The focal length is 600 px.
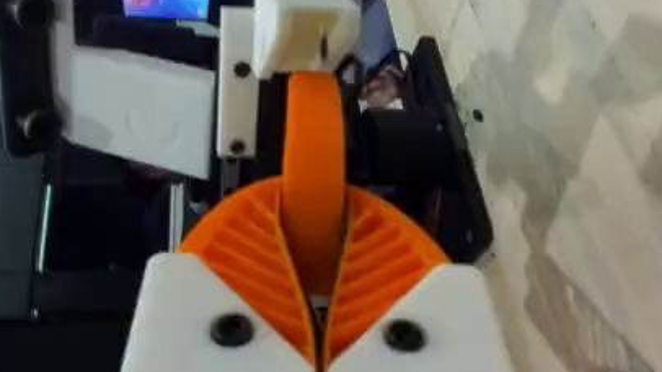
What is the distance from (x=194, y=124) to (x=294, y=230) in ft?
0.510

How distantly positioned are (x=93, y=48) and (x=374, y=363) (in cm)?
26.7

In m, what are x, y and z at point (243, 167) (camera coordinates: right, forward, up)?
(-0.046, 0.310, 0.010)

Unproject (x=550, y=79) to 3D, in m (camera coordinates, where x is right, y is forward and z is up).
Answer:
(0.132, 0.363, 0.065)

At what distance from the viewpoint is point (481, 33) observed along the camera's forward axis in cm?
44.3

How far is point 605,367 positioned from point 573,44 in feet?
0.578

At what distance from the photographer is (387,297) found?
0.157 metres

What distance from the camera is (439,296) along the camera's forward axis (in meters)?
0.153

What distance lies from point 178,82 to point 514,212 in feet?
0.764

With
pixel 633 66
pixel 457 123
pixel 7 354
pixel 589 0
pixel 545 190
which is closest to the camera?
pixel 633 66

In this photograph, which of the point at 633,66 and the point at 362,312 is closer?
the point at 362,312

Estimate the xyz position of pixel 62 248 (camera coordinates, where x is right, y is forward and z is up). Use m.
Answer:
(-1.704, 3.731, -0.399)

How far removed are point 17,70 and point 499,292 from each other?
1.091 feet

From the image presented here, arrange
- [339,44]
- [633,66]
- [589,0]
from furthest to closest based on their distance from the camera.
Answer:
[589,0] → [633,66] → [339,44]

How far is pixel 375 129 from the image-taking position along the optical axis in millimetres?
466

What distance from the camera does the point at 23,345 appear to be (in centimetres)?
170.7

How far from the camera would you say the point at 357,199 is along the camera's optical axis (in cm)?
18.2

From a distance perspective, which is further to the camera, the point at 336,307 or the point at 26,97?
the point at 26,97

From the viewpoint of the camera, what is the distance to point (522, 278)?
39.0cm

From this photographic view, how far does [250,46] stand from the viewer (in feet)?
0.918

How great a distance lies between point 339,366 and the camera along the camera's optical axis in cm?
13.3

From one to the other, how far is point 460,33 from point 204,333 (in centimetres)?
39.4

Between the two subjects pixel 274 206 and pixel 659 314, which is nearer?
pixel 274 206
